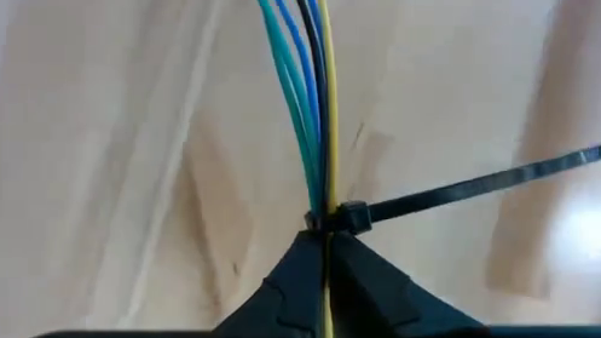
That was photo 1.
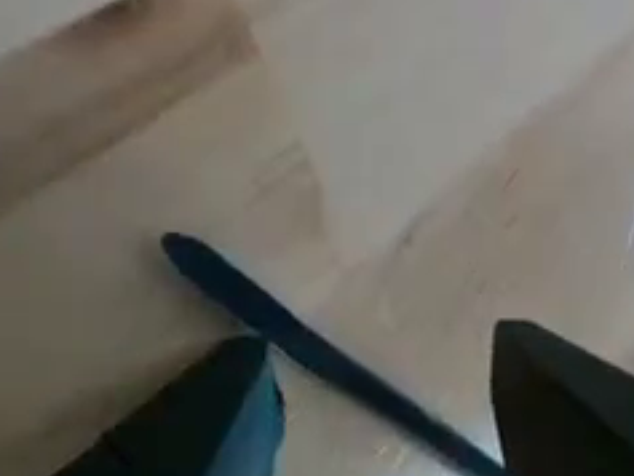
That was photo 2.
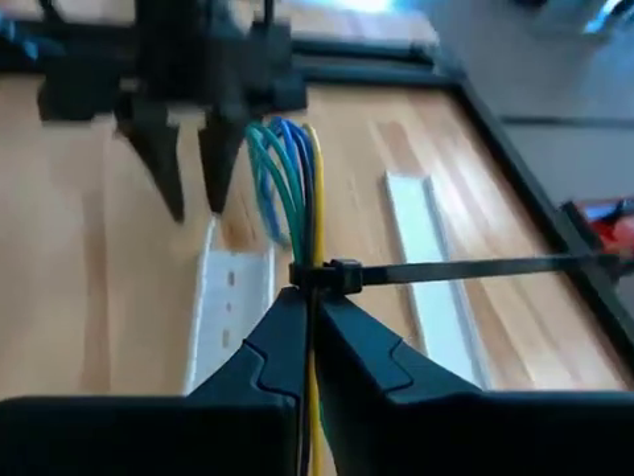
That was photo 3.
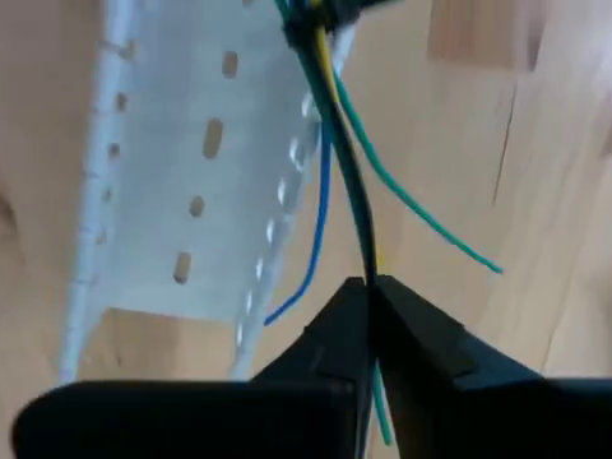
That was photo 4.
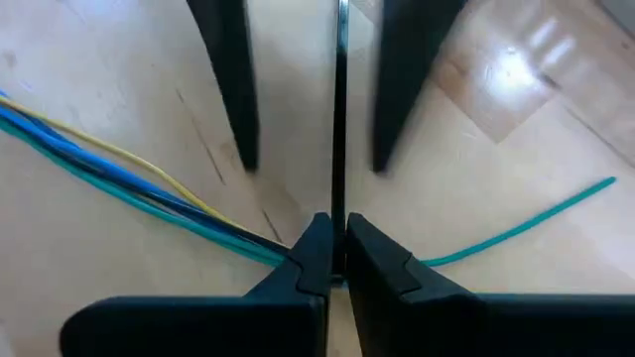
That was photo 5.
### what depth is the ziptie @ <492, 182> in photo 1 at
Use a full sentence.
The distance from the camera to the ziptie @ <492, 182> in photo 1 comes out to 23.2 cm.

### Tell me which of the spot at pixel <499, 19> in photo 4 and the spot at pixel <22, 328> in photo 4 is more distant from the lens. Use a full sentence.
Comparing the spot at pixel <499, 19> in photo 4 with the spot at pixel <22, 328> in photo 4, the object at greater depth is the spot at pixel <22, 328> in photo 4.

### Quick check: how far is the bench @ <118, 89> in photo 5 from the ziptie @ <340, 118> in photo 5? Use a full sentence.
The distance of the bench @ <118, 89> in photo 5 from the ziptie @ <340, 118> in photo 5 is about 9.4 cm.

